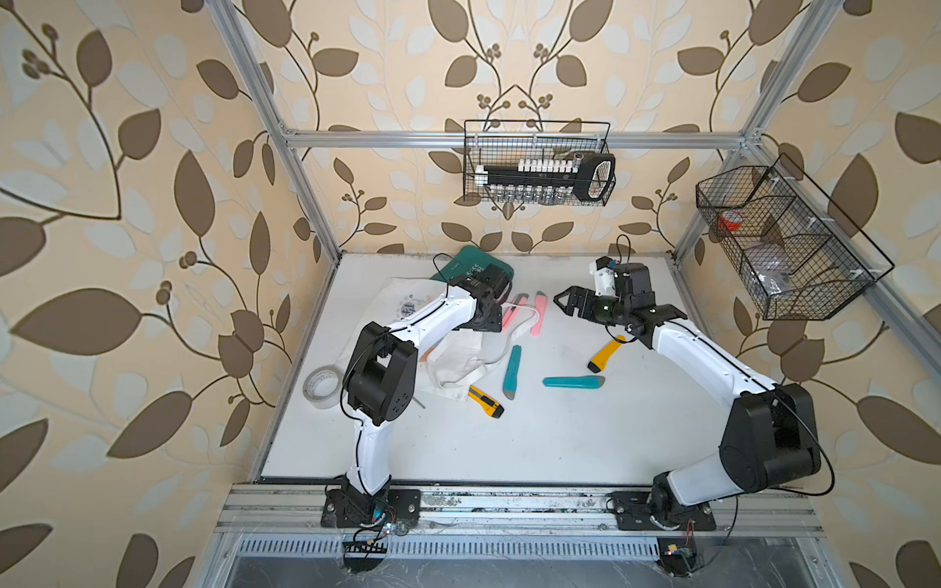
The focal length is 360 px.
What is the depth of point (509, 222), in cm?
116.7
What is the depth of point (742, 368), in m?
0.496
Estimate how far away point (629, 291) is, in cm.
68.7
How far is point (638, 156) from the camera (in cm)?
99.0
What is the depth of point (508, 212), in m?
1.132
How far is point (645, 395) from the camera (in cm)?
91.6
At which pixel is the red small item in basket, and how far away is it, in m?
(729, 219), 0.893 m
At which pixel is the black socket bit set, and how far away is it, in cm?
(590, 176), 85.1 cm
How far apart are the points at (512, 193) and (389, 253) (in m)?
0.547
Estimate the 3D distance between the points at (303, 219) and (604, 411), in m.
1.005
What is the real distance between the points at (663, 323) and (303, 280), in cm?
97.0
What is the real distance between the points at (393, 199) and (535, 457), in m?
0.811
